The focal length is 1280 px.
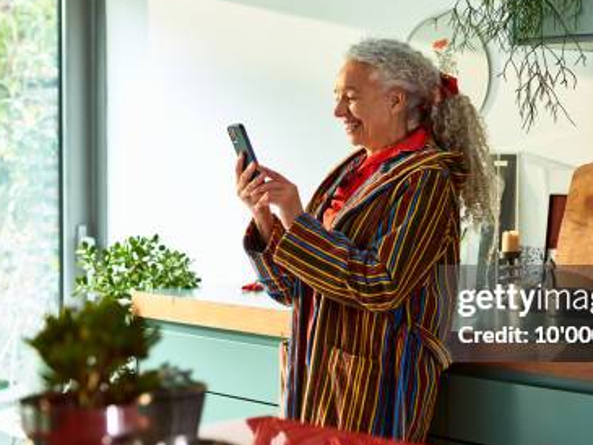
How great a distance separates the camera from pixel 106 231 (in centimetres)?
511

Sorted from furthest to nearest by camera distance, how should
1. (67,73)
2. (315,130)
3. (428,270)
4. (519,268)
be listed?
(67,73) → (315,130) → (519,268) → (428,270)

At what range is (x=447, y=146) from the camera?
3.01 metres

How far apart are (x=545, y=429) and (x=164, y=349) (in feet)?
4.51

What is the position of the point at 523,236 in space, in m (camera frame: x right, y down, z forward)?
(0.65, 0.04, 3.64)

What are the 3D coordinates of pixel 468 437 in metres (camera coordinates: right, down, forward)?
(0.41, 0.51, 3.04)

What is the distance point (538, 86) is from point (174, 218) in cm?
172

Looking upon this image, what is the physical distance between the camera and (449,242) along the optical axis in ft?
9.49

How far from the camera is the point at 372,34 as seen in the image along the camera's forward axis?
4.05 metres

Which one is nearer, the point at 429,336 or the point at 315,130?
the point at 429,336

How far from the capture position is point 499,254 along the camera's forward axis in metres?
3.61

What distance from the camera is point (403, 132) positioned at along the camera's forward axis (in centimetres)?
301

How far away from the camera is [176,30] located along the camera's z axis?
4.76 meters

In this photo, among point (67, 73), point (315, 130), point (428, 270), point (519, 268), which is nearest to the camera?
point (428, 270)

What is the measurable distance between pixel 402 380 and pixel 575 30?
0.97m

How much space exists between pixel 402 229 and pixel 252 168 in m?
0.37

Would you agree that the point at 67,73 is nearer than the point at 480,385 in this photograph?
No

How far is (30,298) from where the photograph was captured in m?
4.99

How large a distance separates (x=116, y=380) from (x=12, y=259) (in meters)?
3.69

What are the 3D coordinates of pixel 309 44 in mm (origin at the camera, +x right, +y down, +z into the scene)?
(43, -591, 4251)

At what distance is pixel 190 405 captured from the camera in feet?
4.59

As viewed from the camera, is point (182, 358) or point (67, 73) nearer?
point (182, 358)

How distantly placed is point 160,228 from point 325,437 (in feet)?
10.7
